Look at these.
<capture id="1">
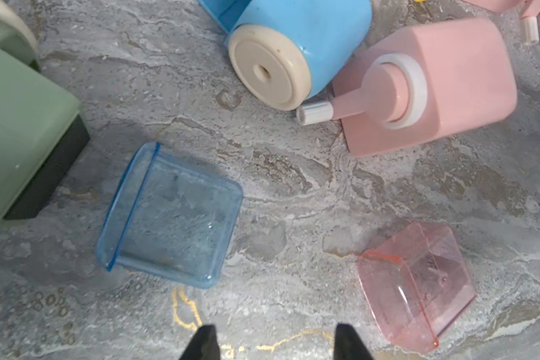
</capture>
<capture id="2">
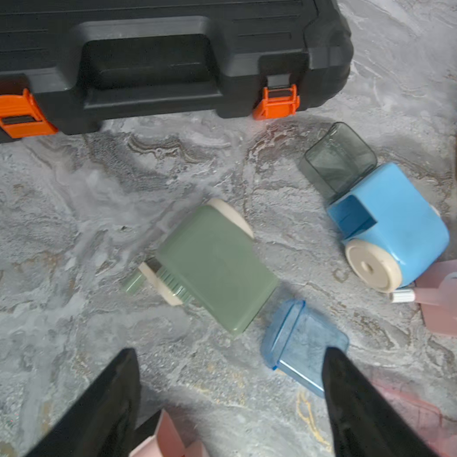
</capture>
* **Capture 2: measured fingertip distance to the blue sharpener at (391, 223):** 189 millimetres
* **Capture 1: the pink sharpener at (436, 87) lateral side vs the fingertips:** Right
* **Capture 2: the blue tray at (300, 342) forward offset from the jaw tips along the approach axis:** 94 millimetres
